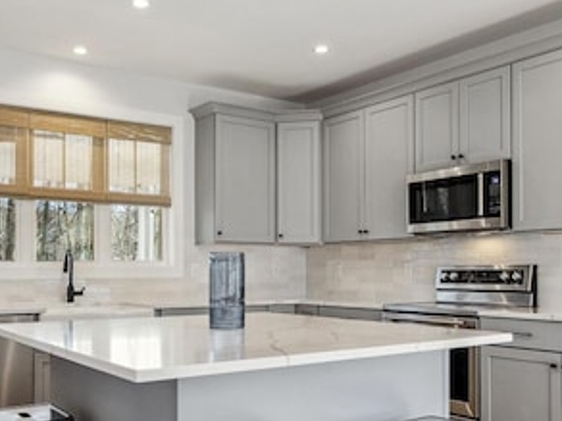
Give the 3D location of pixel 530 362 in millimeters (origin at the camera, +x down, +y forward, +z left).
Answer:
(830, 3739, -1342)

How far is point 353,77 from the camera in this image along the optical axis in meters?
5.63

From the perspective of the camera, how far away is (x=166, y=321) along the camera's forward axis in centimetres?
287

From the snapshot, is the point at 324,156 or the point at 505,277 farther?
the point at 324,156

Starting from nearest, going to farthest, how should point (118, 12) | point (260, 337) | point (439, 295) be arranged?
point (260, 337), point (118, 12), point (439, 295)

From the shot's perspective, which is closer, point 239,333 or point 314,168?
point 239,333

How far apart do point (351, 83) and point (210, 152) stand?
1.32 meters

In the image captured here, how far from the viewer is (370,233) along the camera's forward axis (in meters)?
5.22

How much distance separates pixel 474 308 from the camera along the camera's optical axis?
4.32 m

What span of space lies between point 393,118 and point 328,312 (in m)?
1.53

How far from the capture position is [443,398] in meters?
2.65

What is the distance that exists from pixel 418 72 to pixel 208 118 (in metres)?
1.62

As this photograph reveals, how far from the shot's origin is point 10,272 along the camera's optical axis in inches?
180

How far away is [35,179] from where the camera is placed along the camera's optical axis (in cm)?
473

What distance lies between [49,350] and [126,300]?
3049mm

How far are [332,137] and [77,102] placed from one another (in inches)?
78.9

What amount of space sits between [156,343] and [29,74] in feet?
10.7

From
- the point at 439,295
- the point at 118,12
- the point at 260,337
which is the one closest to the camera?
the point at 260,337

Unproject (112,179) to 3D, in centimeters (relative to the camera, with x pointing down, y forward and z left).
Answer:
(-22, 509, 127)

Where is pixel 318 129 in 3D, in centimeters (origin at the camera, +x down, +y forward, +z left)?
(-65, 574, -30)

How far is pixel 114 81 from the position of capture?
5.18 meters

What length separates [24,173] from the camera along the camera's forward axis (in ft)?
15.3
